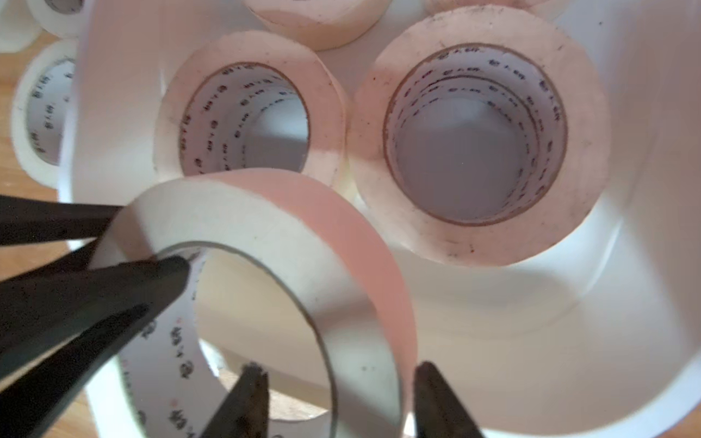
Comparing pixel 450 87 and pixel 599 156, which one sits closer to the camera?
pixel 599 156

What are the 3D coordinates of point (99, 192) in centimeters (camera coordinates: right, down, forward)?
(-15.4, -1.6, 21.9)

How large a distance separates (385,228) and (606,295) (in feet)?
0.408

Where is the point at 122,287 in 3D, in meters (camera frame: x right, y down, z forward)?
(-0.066, 0.018, 0.106)

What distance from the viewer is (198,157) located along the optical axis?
0.220 m

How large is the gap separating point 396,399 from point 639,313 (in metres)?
0.146

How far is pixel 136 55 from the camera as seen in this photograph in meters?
0.235

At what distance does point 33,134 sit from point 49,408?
0.288 m

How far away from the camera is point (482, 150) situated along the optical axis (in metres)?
0.237

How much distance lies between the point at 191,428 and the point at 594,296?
0.208 m

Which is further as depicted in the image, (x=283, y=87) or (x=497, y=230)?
(x=283, y=87)

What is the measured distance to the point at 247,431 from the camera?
0.081 meters

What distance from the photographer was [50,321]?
3.57 inches

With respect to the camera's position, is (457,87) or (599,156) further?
(457,87)

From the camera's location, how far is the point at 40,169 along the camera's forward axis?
0.941 feet

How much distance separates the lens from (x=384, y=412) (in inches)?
3.70

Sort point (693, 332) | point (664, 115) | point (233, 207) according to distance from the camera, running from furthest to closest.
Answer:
1. point (664, 115)
2. point (693, 332)
3. point (233, 207)

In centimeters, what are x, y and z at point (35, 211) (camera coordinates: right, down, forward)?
(-10.2, -0.3, 11.5)

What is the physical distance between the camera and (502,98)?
0.694 ft

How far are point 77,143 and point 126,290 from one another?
15.3 cm

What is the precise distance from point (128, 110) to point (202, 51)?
7.5 cm

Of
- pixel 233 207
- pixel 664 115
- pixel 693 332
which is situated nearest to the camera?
pixel 233 207

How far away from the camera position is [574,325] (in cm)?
21.1
